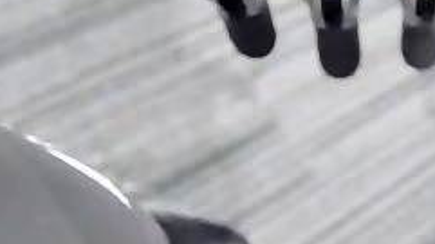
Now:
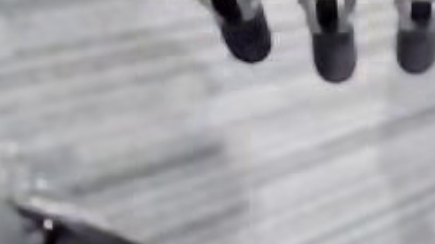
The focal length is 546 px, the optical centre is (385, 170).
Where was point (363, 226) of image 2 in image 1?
[424, 173]
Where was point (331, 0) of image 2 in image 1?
on the gripper
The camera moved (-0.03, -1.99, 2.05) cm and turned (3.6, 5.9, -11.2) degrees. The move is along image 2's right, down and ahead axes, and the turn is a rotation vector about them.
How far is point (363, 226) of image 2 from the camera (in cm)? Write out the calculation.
Match in image 1: (424, 173)
Lens distortion: small
Corrected for the turn = (424, 173) rotated by (-3.6, -5.9, 11.2) degrees = (363, 209)
Shift in y = 209 - 226 = -17 px
Pixels from centre = 209 - 170 = 39 px
Depth = (focal length * move down - pixels from centre * move ahead) / shift = (546 * (-1.99) - 39 * 2.05) / (-17) = (-1086.54 - 79.95) / (-17) = -1166.49 / (-17) = 68.6 cm
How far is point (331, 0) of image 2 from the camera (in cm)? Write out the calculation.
Match in image 1: it moves with the camera, so can't triangulate
Depth ~ 16.0 cm
